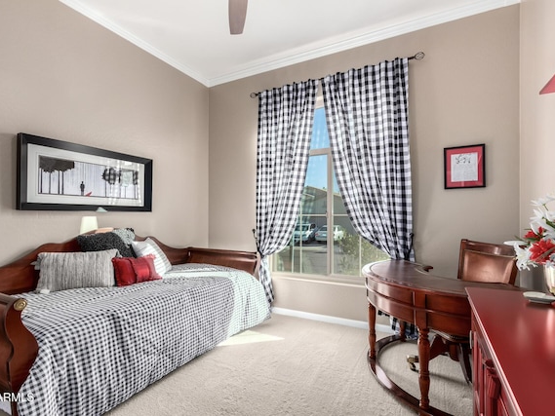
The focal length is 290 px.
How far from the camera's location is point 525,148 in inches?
91.8

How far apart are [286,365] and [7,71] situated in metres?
3.02

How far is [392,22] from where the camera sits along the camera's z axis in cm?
284

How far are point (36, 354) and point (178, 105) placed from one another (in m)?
2.92

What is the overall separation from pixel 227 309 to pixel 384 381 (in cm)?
139

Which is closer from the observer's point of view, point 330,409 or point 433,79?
point 330,409

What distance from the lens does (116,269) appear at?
7.93 feet

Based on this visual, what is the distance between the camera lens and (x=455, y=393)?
1.92m

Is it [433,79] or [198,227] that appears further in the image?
[198,227]

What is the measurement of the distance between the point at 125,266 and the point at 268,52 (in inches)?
107

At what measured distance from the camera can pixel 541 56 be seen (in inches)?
77.1

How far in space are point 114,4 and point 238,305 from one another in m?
2.92

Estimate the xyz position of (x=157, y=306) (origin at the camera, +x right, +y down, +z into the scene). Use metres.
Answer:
(-0.85, 0.69, 2.07)

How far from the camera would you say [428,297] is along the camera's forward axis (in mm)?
1609

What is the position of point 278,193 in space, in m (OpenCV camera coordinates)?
(0.01, -0.17, 3.41)

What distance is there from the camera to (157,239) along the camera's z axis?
3314 millimetres

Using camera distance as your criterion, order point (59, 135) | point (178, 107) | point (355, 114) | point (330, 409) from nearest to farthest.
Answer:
point (330, 409)
point (59, 135)
point (355, 114)
point (178, 107)

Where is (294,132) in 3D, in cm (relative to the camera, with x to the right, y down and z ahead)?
(19, -86, 333)

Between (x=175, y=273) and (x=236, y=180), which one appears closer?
(x=175, y=273)

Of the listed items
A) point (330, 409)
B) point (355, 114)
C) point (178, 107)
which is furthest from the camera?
point (178, 107)

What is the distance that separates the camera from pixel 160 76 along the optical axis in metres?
3.36

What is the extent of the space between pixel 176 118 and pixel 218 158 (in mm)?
708

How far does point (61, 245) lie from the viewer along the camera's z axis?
8.00 ft
